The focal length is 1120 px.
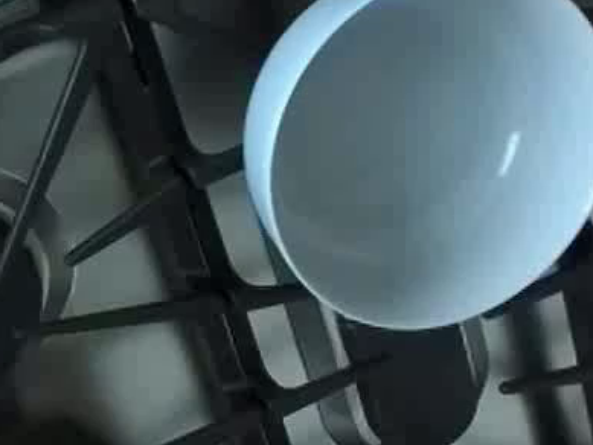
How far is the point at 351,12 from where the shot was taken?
0.50 meters

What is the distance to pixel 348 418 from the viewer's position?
0.69 m

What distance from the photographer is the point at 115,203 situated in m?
0.59

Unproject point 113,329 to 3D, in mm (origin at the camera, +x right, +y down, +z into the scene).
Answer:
(-102, 60, 620)

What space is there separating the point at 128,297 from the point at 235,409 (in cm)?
9.5

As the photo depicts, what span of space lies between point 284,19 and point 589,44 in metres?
0.14

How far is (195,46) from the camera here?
0.57m

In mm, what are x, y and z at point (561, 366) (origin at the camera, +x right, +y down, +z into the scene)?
(159, 88, 749)

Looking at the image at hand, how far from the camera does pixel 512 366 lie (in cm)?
73.3

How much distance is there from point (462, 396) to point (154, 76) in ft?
0.93

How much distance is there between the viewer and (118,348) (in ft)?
2.05

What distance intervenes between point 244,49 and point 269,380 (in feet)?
0.64

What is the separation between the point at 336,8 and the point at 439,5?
0.06 metres

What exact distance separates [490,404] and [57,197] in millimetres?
313

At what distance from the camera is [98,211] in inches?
23.29

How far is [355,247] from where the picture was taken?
1.947 ft

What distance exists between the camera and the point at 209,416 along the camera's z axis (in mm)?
662

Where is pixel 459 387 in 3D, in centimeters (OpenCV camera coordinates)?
(9.2, 9.7, 70.3)
